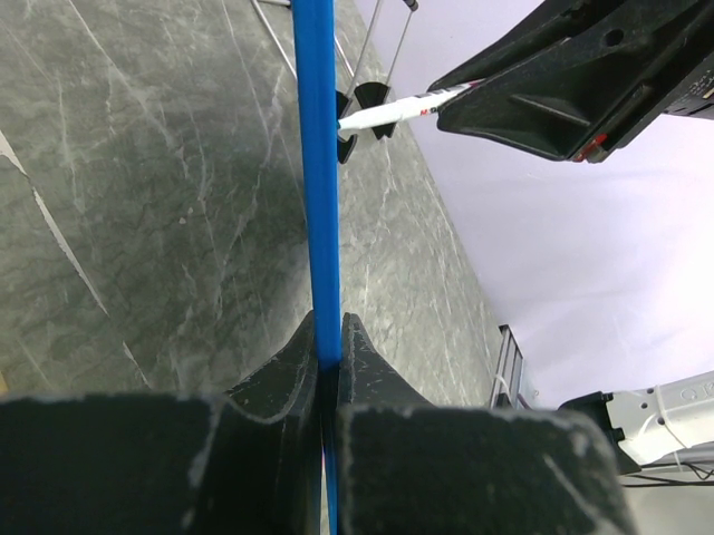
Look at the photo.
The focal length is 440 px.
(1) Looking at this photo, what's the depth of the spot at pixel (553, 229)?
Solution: 712 mm
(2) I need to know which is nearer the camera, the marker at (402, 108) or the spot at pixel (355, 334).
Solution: the spot at pixel (355, 334)
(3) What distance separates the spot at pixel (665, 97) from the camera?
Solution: 203 mm
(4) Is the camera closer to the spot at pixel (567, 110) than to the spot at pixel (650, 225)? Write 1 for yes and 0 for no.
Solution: 1
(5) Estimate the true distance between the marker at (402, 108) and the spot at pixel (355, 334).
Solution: 129 mm
